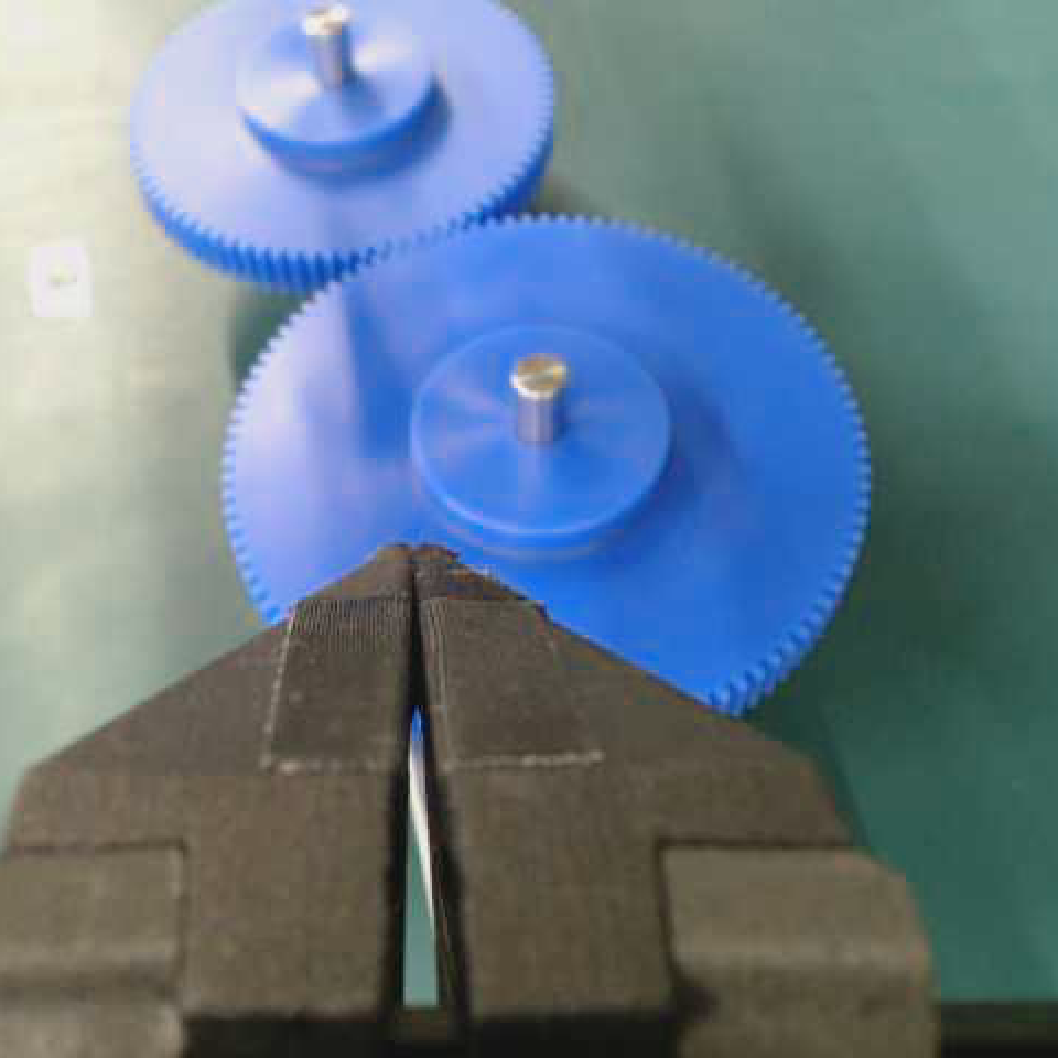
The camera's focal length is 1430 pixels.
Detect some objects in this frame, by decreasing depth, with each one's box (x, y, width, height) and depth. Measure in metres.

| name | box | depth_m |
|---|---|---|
| blue plastic gear | [130, 0, 423, 291] | 0.378 |
| blue plastic gear | [223, 218, 648, 496] | 0.316 |
| metal shaft | [511, 353, 58, 92] | 0.304 |

